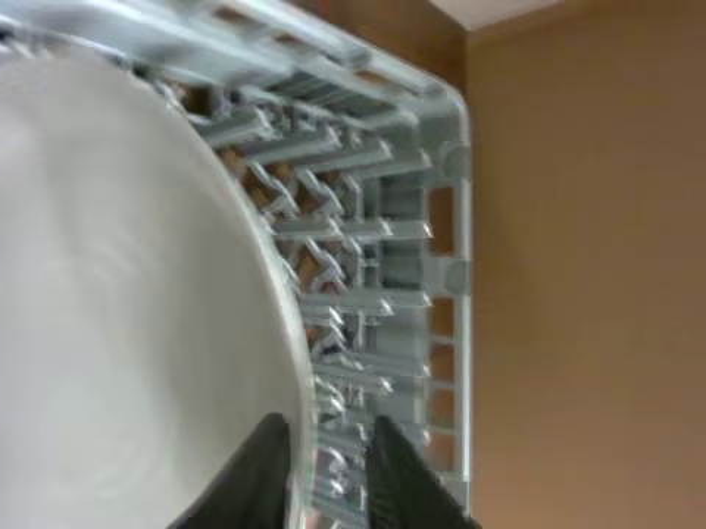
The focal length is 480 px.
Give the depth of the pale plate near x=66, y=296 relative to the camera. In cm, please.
15.4

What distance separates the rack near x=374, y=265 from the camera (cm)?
43.0

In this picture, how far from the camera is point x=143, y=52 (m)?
0.255

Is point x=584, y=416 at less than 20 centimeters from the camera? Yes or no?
No

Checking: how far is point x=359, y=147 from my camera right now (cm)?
33.5

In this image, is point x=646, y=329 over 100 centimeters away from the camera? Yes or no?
No

